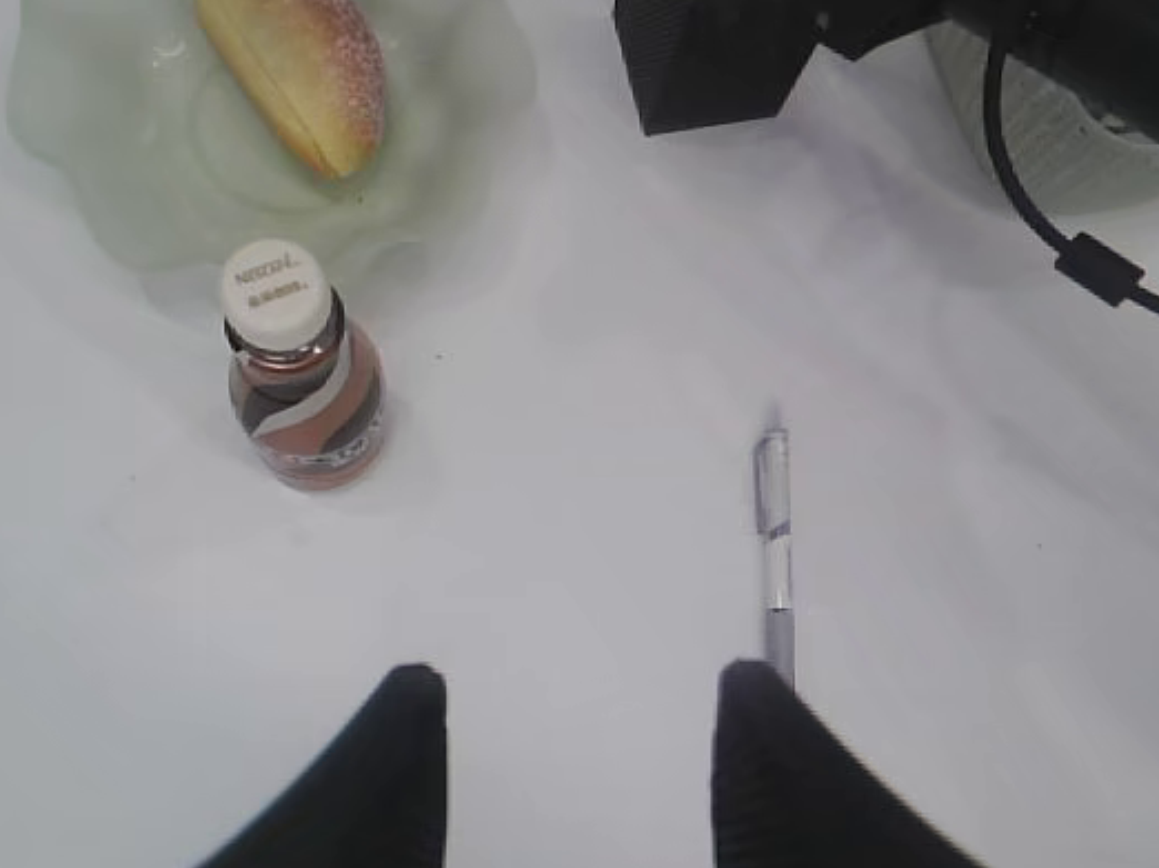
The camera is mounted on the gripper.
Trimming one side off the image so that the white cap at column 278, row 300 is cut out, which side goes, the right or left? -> Left
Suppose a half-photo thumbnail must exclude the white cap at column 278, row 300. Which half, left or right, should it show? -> Right
